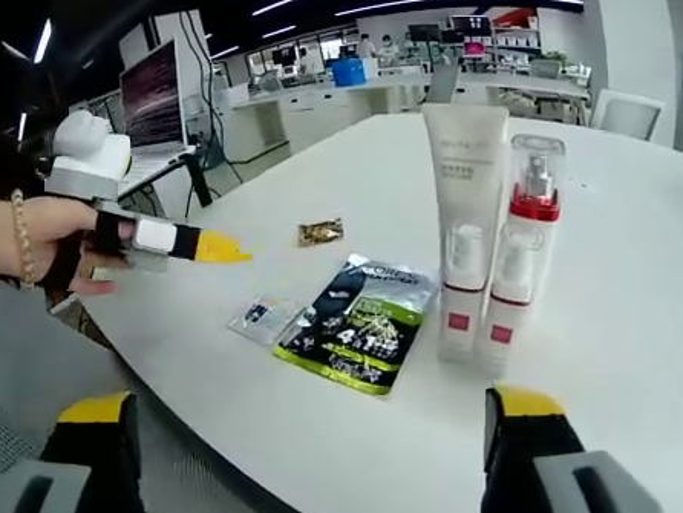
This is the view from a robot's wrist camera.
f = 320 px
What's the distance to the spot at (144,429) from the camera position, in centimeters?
It's about 22.6 centimeters away.
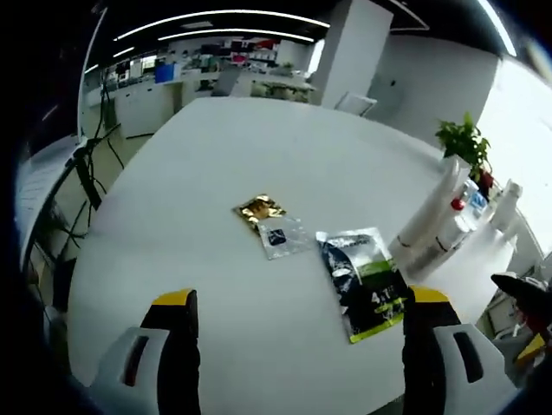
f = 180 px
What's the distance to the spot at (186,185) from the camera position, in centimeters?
It's about 30.1 centimeters away.
